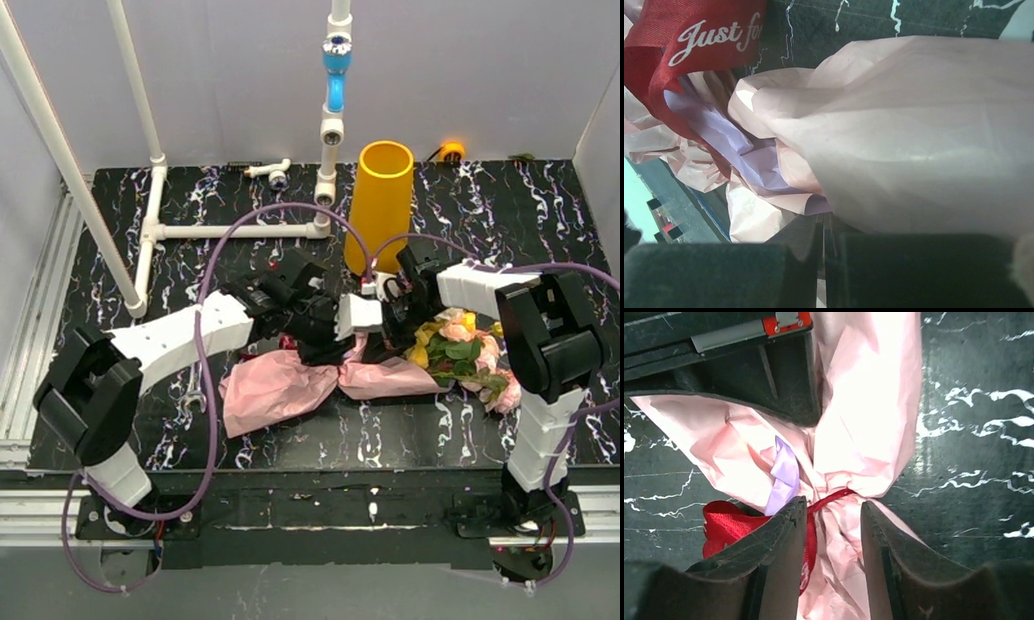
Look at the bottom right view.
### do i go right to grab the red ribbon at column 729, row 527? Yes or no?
No.

